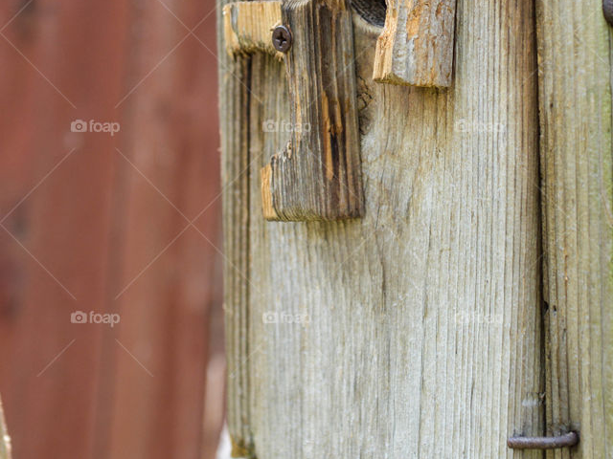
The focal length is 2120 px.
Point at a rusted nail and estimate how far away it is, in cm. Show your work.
Position in the image: (545, 442)
Opposite edges: (507, 443), (578, 439)
Size in the image = sqrt((578 - 507)^2 + (443 - 439)^2) = 71 px
Actual size: about 2.2 cm
Depth = focal length * actual size / size in the image = 2120 * 2.2 / 71 = 65.7 cm
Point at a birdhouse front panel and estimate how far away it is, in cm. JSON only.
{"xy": [385, 187], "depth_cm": 67.3}
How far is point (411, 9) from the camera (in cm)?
63.8
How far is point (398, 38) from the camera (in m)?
0.638
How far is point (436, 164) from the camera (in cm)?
65.9
